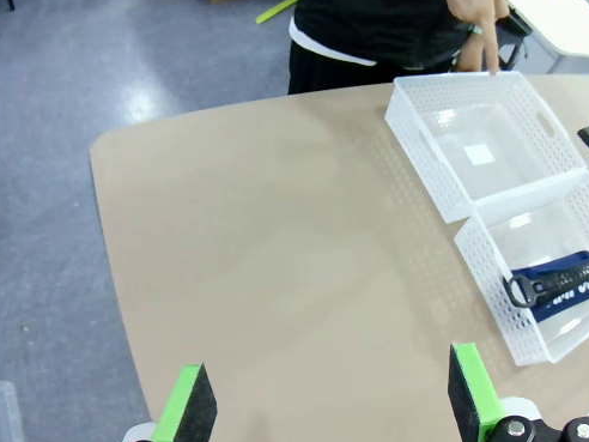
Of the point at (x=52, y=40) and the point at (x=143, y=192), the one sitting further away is the point at (x=52, y=40).
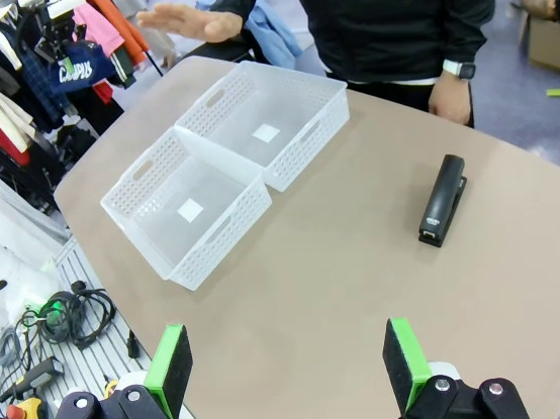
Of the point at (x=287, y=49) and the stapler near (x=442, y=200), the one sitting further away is the point at (x=287, y=49).
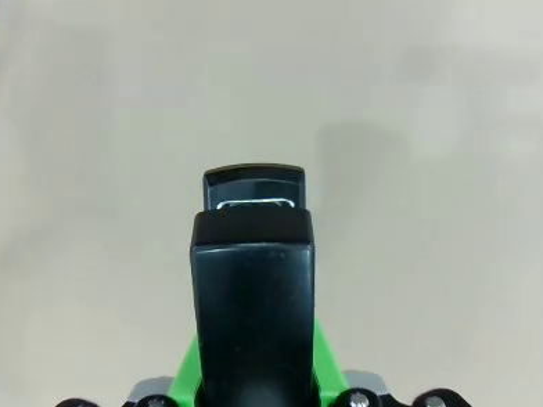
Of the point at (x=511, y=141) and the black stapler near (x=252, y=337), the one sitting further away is the point at (x=511, y=141).
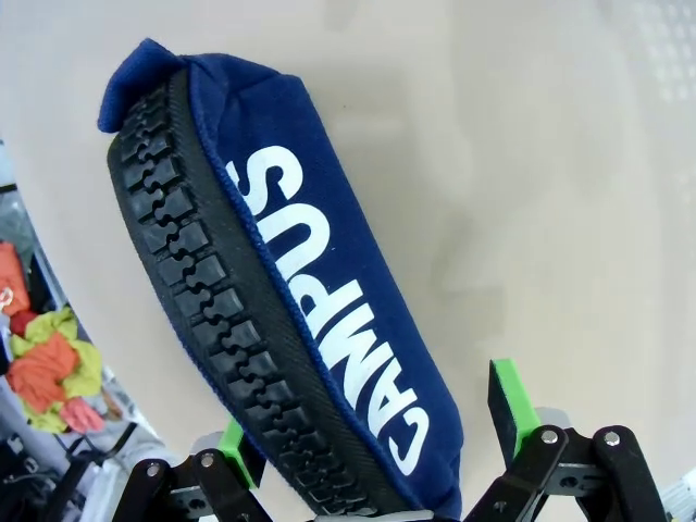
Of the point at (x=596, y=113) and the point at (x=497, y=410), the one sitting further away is the point at (x=596, y=113).
